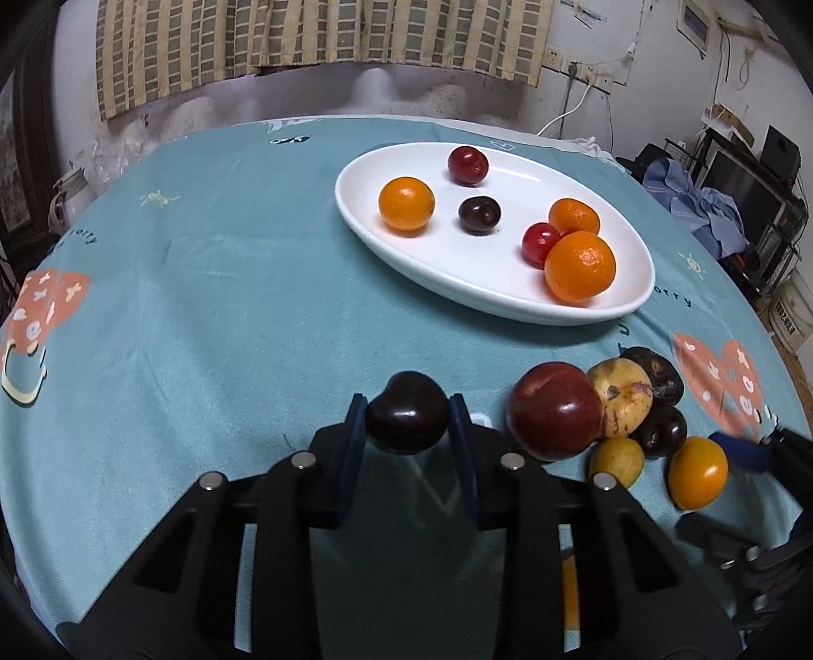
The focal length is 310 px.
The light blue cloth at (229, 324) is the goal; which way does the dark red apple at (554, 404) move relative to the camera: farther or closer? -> Farther.
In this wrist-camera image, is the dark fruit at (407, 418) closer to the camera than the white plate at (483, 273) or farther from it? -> Closer.
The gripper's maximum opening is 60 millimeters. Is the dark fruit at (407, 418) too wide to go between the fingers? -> No.
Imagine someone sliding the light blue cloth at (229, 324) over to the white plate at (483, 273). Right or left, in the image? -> Right.
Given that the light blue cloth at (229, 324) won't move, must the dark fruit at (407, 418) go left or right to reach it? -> Left.
